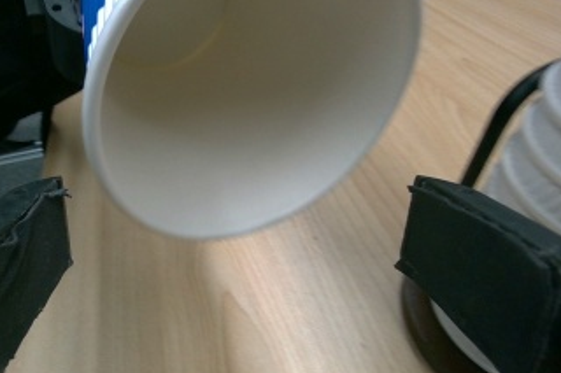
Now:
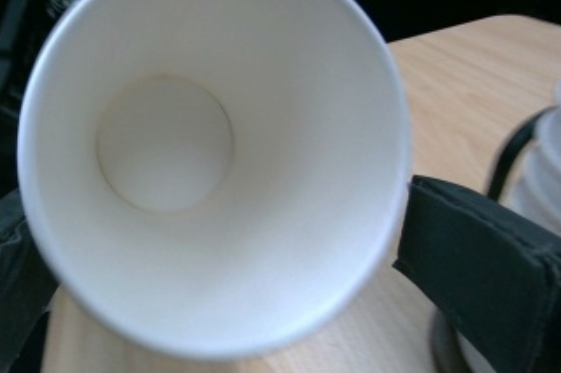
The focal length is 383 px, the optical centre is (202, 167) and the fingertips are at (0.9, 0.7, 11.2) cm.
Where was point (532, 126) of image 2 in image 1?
[536, 78]
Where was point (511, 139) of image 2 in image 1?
[506, 96]
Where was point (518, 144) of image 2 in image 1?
[516, 100]
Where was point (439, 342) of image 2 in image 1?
[410, 294]
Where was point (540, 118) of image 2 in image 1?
[545, 70]
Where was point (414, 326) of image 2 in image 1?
[387, 278]
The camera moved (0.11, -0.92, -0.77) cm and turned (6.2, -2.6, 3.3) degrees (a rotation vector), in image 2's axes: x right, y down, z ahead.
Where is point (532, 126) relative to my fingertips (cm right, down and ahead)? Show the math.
Match in image 1: (536, 78)
Lens distortion: small
With the camera's turn undone = (536, 78) rotated by (-6.2, 2.6, -3.3) degrees = (555, 98)
Parallax in y = 98 − 126 = -28 px
Pixels from centre = 98 − 167 = -69 px
Depth = (focal length × move down − pixels from centre × move ahead) / parallax = (383 × (-0.92) − (-69) × (-0.77)) / (-28) = (-352.36 − 53.13) / (-28) = -405.49 / (-28) = 14.5 cm
Right of the camera = (x − centre x) × depth / focal length = (532 − 202) × 14.5 / 383 = 12.5 cm
Down from the camera = (y − centre y) × depth / focal length = (126 − 167) × 14.5 / 383 = -1.6 cm
Offset = (right, down, depth) − fingertips = (12.5, -1.6, 14.5) − (0.9, 0.7, 11.2) = (11.6, -2.3, 3.3) cm
Between the fingers? no
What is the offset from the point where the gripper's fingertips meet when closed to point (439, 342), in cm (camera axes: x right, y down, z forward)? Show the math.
Match in image 1: (410, 294)
Lens distortion: small
With the camera's turn undone = (410, 294) rotated by (-6.2, 2.6, -3.3) degrees = (451, 332)
Parallax in x = 451 − 439 = 12 px
Pixels from centre = 451 − 202 = 249 px
Depth = (focal length × move right − pixels from centre × move ahead) / parallax = (383 × 0.11 − 249 × (-0.77)) / 12 = (42.13 − (-191.73)) / 12 = 233.86 / 12 = 19.5 cm
Right of the camera ≈ 12.2 cm
Down from the camera ≈ 9.0 cm
Offset = (right, down, depth) − fingertips = (12.2, 9.0, 19.5) − (0.9, 0.7, 11.2) = (11.3, 8.3, 8.3) cm
Between the fingers? no
